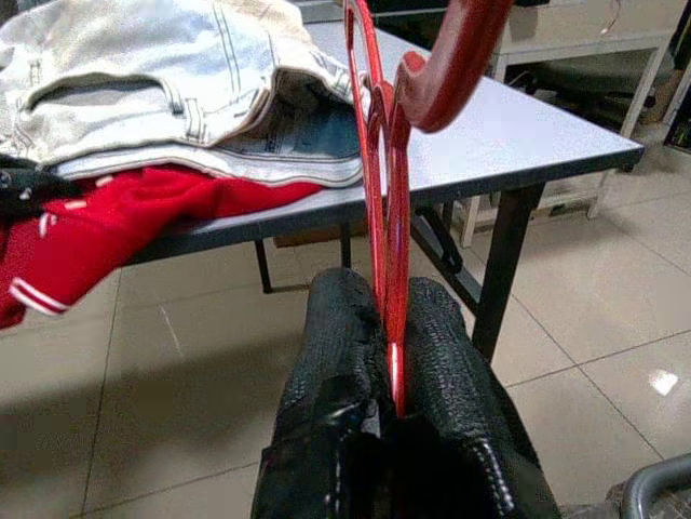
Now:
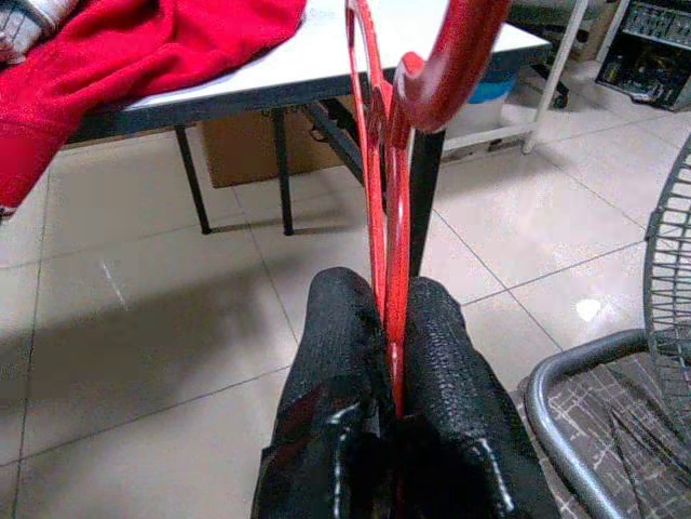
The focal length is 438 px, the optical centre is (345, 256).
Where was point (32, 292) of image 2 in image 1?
[105, 344]
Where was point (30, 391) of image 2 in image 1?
[96, 444]
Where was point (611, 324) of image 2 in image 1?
out of view
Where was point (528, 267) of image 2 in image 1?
[599, 341]
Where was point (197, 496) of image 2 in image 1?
out of view
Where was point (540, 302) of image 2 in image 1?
[614, 380]
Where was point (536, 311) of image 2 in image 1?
[610, 391]
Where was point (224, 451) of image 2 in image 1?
out of view
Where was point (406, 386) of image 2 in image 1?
on the gripper
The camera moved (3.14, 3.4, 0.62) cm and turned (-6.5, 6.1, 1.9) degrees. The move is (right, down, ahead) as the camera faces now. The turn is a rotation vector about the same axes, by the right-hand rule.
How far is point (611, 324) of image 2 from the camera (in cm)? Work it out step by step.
Same point in image 1: out of view, so can't triangulate
Depth ≈ 100.2 cm
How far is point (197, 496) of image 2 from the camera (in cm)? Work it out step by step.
Same point in image 1: out of view, so can't triangulate
Depth ≈ 74.7 cm
